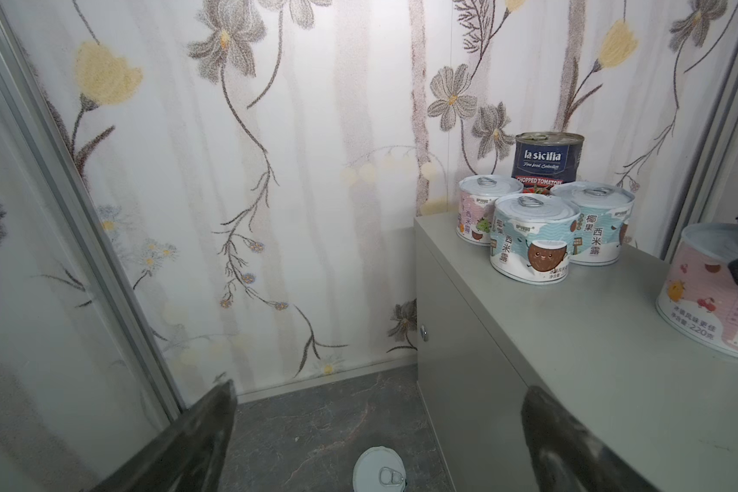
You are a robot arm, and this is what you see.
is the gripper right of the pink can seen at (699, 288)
no
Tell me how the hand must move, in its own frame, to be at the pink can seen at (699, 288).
right by 227 mm, down by 37 mm and forward by 99 mm
